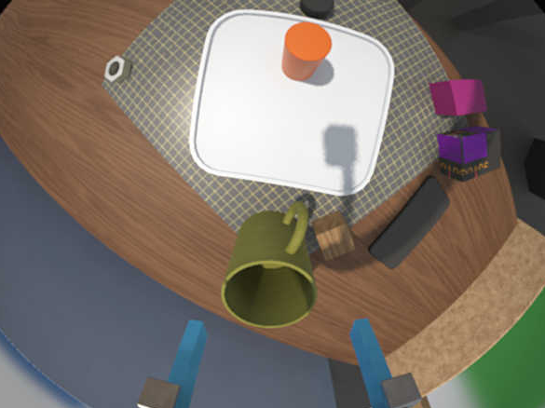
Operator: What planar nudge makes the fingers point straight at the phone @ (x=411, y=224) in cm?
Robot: 20.0 centimetres to the right and 1.5 centimetres up
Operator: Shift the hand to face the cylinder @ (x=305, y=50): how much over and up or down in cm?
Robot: 2.0 centimetres to the right and 19.3 centimetres up
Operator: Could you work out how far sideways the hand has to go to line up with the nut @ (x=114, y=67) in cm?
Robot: 21.4 centimetres to the left
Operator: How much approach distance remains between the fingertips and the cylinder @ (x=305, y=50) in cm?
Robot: 7.0 centimetres
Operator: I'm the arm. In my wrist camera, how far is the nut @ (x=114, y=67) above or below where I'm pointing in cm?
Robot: 24.4 centimetres up
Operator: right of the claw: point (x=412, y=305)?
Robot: yes
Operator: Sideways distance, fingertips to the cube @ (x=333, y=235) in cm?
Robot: 6.6 centimetres to the right
